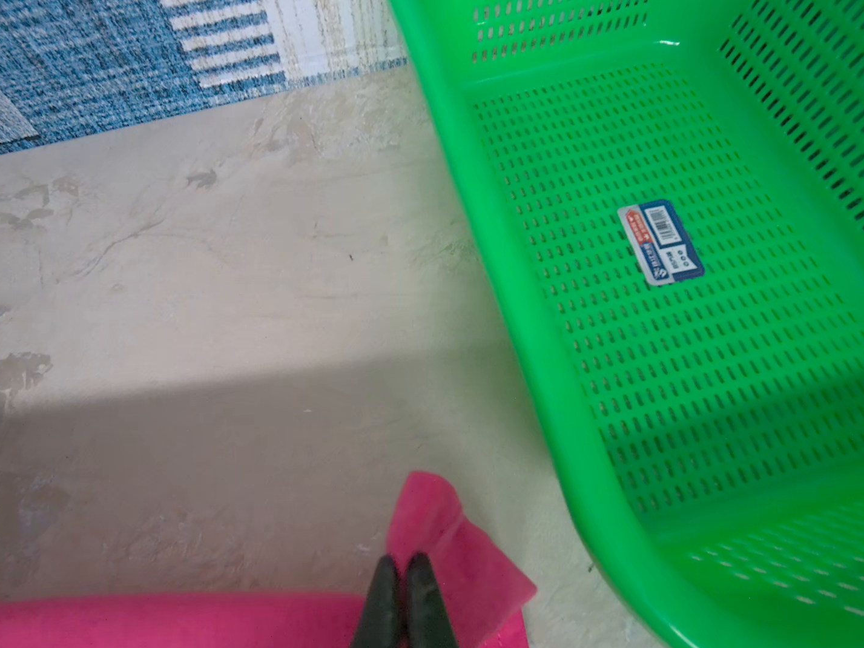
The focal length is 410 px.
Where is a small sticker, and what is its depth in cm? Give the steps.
Position in the image: (665, 253)
Opposite edges: (643, 204), (678, 281)
Apparent size = √((678 − 643)² + (281 − 204)²) = 85 px
Real size ≈ 5.2 cm
Depth = focal length × real size ÷ apparent size = 410 × 5.2 ÷ 85 = 25.1 cm
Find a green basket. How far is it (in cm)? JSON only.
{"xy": [762, 404], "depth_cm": 21.2}
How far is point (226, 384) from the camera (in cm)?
23.9
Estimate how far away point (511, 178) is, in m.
0.27
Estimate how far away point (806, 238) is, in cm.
24.5
